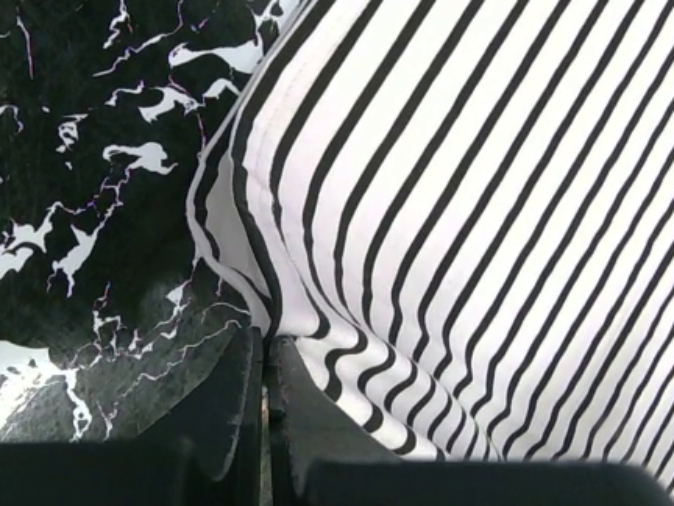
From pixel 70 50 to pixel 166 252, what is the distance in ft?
0.228

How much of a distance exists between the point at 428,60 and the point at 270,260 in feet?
0.307

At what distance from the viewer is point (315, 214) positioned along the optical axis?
212 millimetres

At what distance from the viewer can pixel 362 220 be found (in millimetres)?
222

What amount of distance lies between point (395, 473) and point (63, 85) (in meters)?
0.176

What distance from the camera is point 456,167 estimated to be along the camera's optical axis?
0.236 metres

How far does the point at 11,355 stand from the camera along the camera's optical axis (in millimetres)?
181

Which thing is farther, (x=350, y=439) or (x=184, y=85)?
(x=184, y=85)

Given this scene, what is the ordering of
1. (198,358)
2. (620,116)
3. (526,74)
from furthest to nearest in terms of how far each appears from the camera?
(620,116), (526,74), (198,358)

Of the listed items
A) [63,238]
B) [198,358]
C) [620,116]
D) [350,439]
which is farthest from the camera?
[620,116]

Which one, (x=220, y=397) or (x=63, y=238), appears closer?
(x=220, y=397)

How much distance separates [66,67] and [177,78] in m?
0.035

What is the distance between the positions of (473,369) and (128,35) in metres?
0.183

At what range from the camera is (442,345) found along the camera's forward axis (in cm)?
24.9

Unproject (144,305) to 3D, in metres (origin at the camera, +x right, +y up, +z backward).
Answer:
(-0.066, -0.018, -0.201)

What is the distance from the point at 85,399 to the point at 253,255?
7.5 cm

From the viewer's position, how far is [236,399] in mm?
108

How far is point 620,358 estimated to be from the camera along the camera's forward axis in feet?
0.967

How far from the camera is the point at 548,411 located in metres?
0.278

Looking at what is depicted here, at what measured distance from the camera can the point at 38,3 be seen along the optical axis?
172 millimetres

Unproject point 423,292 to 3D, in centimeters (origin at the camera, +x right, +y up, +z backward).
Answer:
(3.3, -1.6, -24.0)

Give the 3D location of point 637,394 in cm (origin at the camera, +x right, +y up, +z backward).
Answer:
(14.3, -6.8, -30.2)

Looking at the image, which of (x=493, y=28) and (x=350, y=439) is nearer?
(x=350, y=439)
